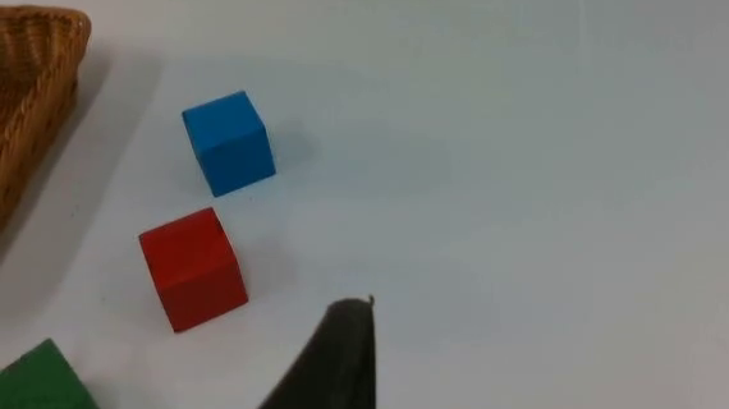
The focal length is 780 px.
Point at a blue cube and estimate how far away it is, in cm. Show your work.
Position in the image: (230, 141)
Endpoints: (215, 100), (246, 184)
Span in pixels = sqrt((246 - 215)^2 + (184 - 100)^2) = 90 px
Actual span ≈ 6.7 cm
Depth = focal length * actual span / span in pixels = 780 * 6.7 / 90 = 58.1 cm
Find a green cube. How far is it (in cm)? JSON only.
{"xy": [45, 390], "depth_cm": 42.5}
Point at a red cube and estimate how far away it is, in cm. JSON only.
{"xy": [193, 269], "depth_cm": 47.9}
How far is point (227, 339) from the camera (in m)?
0.498
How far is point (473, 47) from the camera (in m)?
0.706
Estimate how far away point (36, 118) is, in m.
0.572
